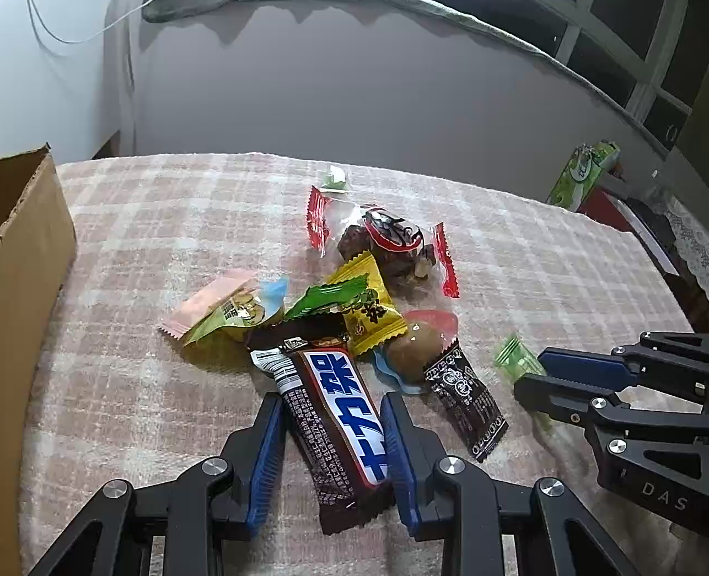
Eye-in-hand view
The green carton near [583, 175] is how far from the camera?
A) 54 in B) 8 in C) 29 in D) 15 in
Answer:
C)
Find the depth of the brown chocolate bar near [334, 418].
A) 9 in B) 4 in C) 2 in D) 1 in
Answer:
B)
How far is the green carton near [583, 175] away from the plaid cloth near [164, 214]?
A) 38 in B) 23 in
Answer:
A)
What's the 3D distance the brown egg near [414, 349] to the yellow packet near [368, 302]? Roughly is fine.
Answer:
1 in.
Is the brown egg near [414, 349] less than 4 in away from where the picture was taken?
A) Yes B) No
Answer:
B)
Work out how much farther the spot at [526, 318] lies from the camera than the yellow packet near [368, 302] does. Roughly is fine.
Answer:
2 in.
depth of the spot at [53, 393]
A) 4 in B) 6 in
Answer:
A)
the camera and the dark brown sachet near [467, 401] less than 4 in apart?
A) No B) Yes
Answer:
A)
